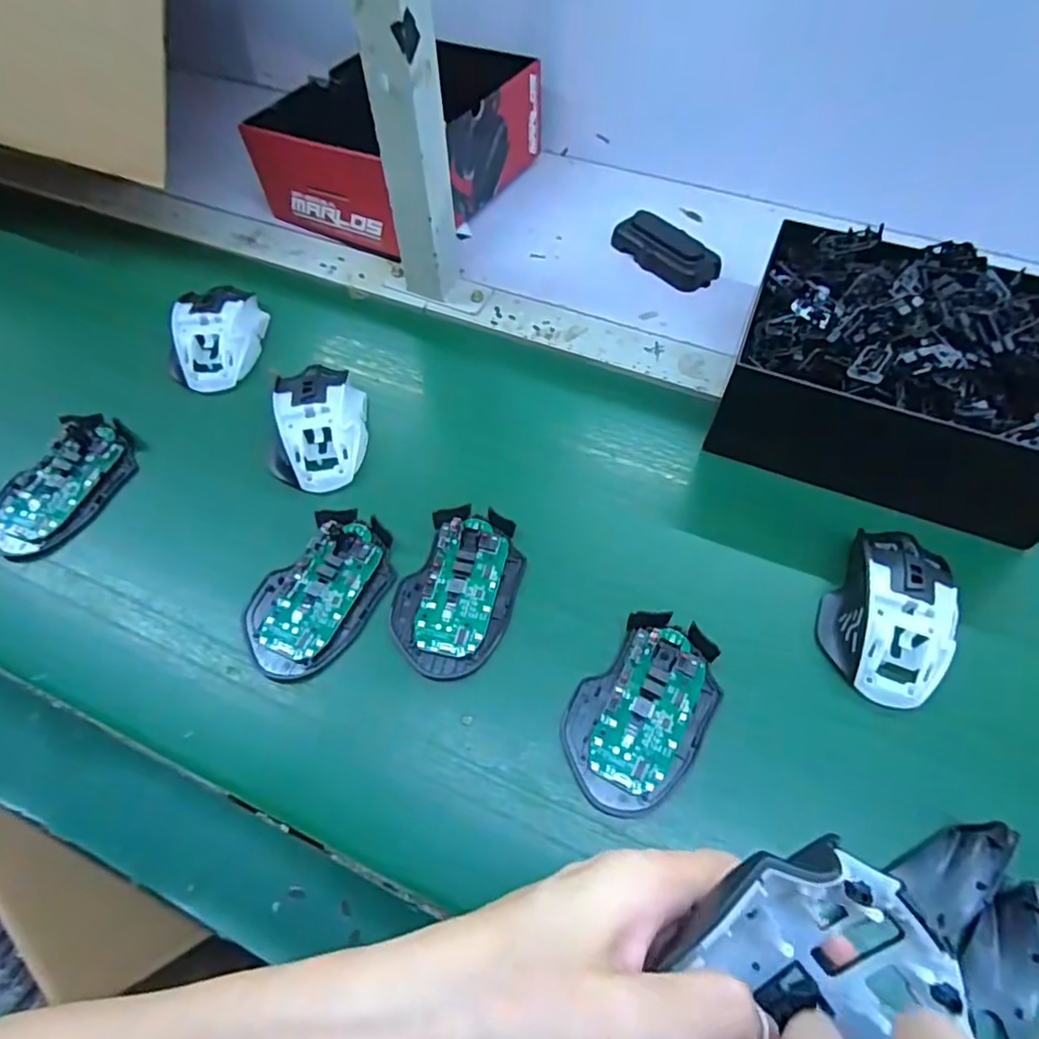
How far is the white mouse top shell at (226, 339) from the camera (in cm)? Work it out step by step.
Endpoints: (218, 286), (218, 393)
Real span ≈ 9.0 cm
Span in pixels = 393 - 286 = 107 px
Focal length ≈ 610 px
Distance = focal length · real span / span in pixels = 610 · 9.0 / 107 = 51.3 cm
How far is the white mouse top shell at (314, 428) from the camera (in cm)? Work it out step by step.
Endpoints: (319, 364), (319, 493)
Real span ≈ 9.8 cm
Span in pixels = 493 - 364 = 129 px
Distance = focal length · real span / span in pixels = 610 · 9.8 / 129 = 46.3 cm
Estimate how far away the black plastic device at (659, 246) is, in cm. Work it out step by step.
Endpoints: (618, 223), (714, 281)
Real span ≈ 10.6 cm
Span in pixels = √((714 - 618)² + (281 - 223)²) = 112 px
Distance = focal length · real span / span in pixels = 610 · 10.6 / 112 = 57.7 cm
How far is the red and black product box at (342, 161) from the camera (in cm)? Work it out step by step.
Endpoints: (269, 209), (541, 66)
Real span ≈ 30.7 cm
Span in pixels = √((541 - 269)² + (209 - 66)²) = 307 px
Distance = focal length · real span / span in pixels = 610 · 30.7 / 307 = 61.0 cm
